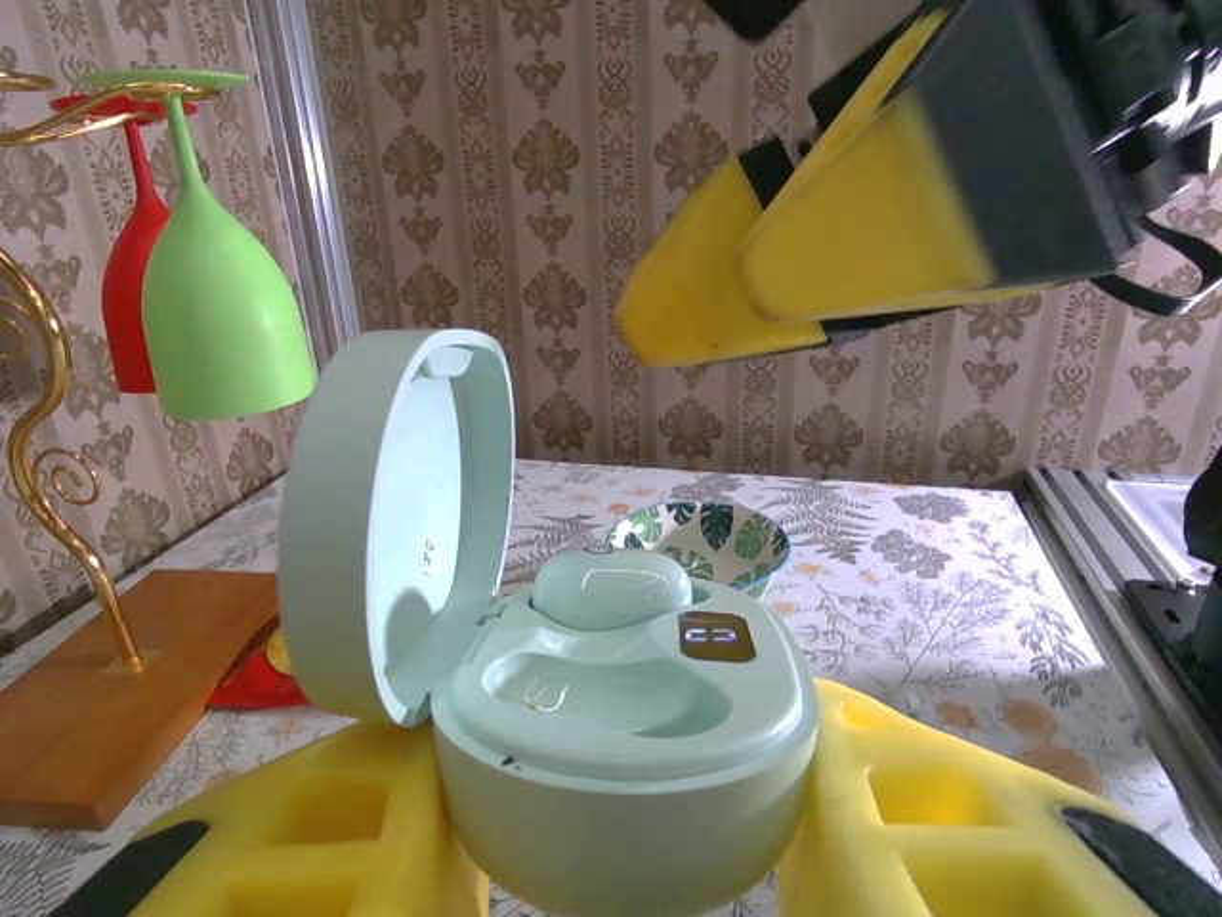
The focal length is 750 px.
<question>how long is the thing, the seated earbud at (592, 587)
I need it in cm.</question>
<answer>Looks like 2.2cm.</answer>
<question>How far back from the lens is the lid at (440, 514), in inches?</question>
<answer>Maybe 4.8in.</answer>
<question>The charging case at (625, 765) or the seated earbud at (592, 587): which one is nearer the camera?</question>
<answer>The charging case sits closer.</answer>
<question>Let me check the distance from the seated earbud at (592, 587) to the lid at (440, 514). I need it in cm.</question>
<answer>Somewhere around 3.5cm.</answer>
